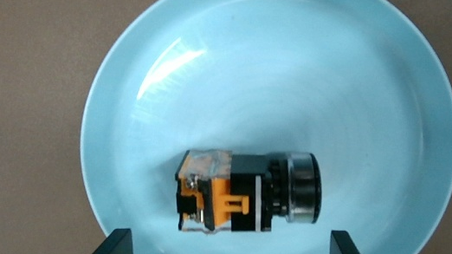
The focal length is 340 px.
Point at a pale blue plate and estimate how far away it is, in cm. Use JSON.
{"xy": [258, 59], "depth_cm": 16.6}
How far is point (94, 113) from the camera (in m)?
0.161
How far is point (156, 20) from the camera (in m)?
0.153
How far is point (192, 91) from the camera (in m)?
0.170
